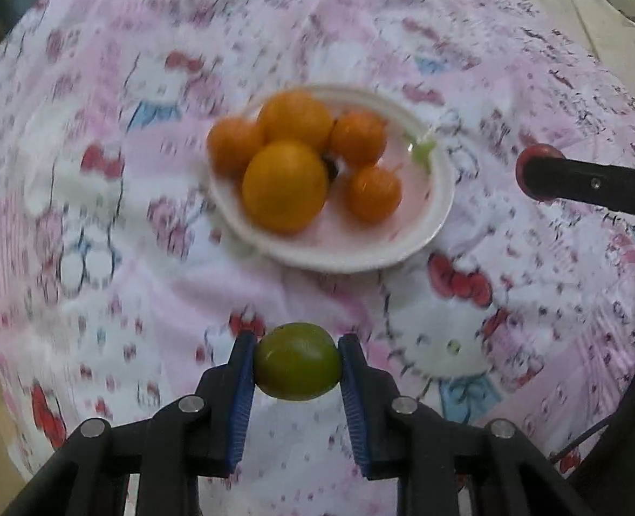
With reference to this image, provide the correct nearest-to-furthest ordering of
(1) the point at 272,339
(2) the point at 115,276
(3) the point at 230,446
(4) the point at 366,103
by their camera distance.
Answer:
(3) the point at 230,446 → (1) the point at 272,339 → (2) the point at 115,276 → (4) the point at 366,103

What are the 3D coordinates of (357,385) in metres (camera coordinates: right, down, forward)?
(0.012, 0.037, 0.091)

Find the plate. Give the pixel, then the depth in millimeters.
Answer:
(435, 227), 232 millimeters

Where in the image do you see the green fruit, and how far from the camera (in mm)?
(297, 361), 105 mm

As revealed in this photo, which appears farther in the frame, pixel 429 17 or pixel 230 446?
pixel 429 17

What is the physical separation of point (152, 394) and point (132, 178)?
164mm

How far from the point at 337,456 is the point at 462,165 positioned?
0.265m

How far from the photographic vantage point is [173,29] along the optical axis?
320 mm

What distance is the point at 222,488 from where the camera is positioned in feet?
0.527

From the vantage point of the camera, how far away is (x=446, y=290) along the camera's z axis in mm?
238

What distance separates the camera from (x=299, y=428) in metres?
0.189

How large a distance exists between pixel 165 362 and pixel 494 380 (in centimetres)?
22.8

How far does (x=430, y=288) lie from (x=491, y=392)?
92mm

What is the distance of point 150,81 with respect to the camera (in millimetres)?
280

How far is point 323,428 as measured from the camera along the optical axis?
19.0 centimetres

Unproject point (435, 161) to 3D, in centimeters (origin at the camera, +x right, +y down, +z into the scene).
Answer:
(10.2, -8.3, 26.7)

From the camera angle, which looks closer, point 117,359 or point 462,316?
point 117,359

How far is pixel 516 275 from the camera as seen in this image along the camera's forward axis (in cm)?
24.0

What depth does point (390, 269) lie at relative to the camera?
244 millimetres

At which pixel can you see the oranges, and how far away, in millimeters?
(285,184), 209 millimeters
